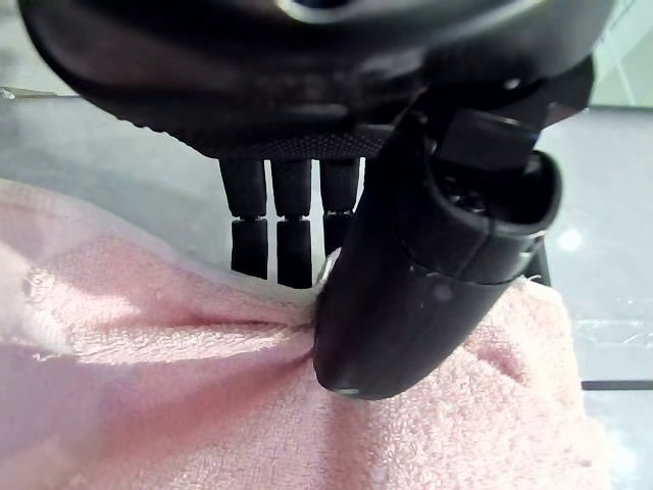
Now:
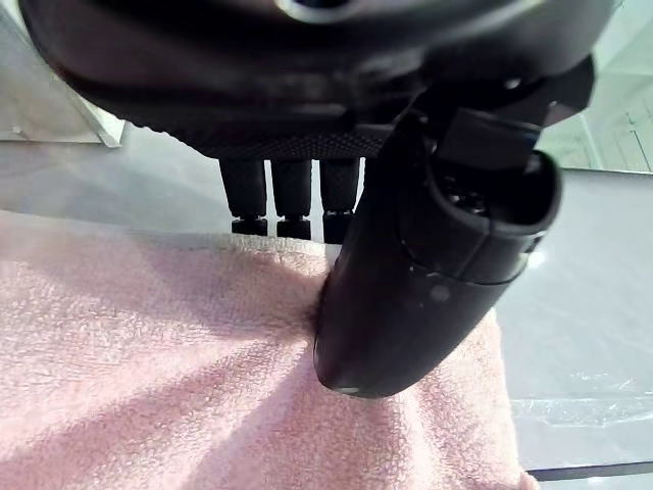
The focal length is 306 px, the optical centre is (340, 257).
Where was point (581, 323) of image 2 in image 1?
[628, 254]
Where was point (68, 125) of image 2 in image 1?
hidden
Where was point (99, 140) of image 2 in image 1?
hidden
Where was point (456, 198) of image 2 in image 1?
on the gripper
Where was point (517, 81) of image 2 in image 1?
on the gripper
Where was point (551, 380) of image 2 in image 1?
[598, 304]
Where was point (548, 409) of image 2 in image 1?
[595, 329]
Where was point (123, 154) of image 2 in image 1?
hidden
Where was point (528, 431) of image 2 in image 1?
[576, 346]
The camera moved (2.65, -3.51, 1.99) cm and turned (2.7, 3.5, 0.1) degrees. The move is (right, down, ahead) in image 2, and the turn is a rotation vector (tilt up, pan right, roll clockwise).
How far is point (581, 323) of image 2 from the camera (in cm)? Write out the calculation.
In image 1: (628, 254)
Lens distortion: small
Without the rotation = (628, 254) rotated by (-2.7, -3.5, -0.1) degrees = (595, 268)
Shift in y = 268 - 323 = -55 px
Pixels from centre = 268 - 257 = 11 px
Depth = (focal length * move down - pixels from centre * move ahead) / shift = (306 * (-3.51) - 11 * 1.99) / (-55) = (-1074.06 - 21.89) / (-55) = -1095.95 / (-55) = 19.9 cm
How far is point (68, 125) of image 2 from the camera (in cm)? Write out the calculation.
In image 1: hidden, so can't triangulate
Depth ≈ 20.4 cm
